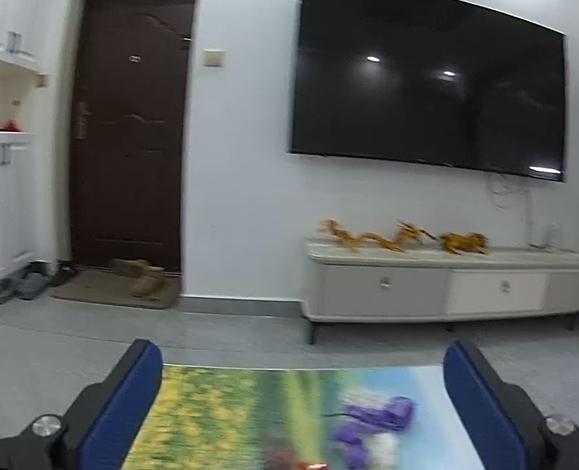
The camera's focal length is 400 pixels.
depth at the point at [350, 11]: 166.3 centimeters
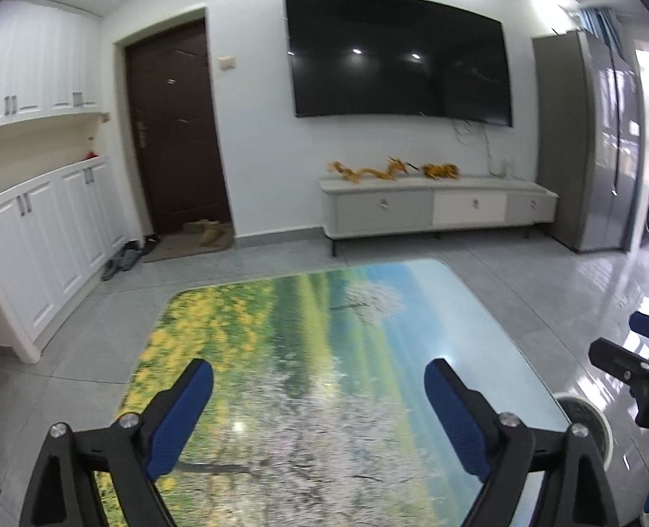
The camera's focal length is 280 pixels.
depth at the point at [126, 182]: 192.3 centimeters
